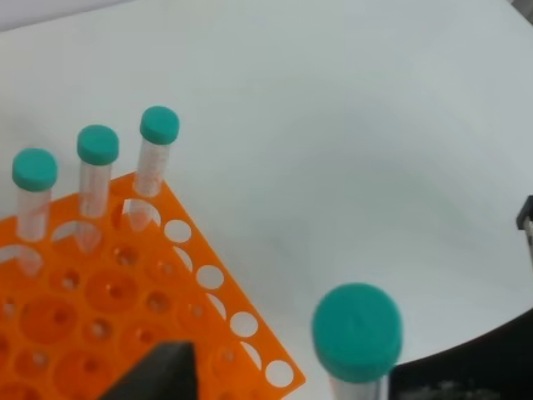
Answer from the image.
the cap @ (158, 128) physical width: 2 centimetres
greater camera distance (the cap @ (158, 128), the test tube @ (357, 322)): the cap
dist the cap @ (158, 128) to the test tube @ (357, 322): 26 centimetres
